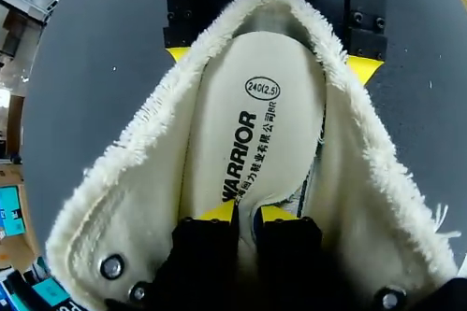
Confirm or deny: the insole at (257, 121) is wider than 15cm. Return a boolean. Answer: false
